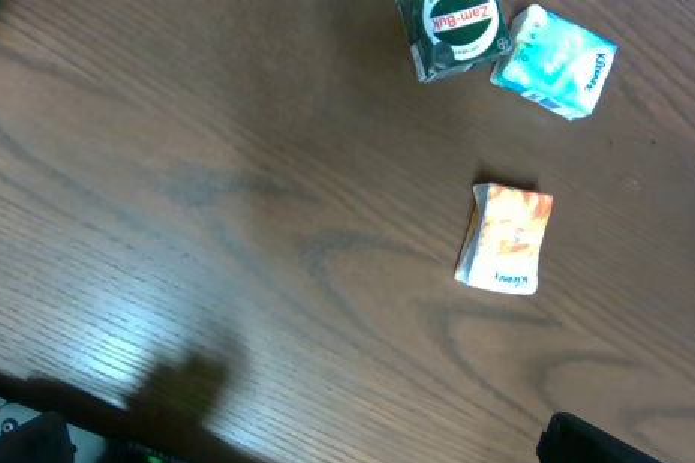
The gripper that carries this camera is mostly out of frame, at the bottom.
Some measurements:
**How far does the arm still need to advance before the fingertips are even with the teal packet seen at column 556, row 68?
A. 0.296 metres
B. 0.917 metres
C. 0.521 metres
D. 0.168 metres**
A

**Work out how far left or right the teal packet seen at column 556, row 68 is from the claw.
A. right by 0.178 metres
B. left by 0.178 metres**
A

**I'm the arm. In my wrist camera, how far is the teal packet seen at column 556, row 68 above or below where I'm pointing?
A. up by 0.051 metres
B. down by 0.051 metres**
A

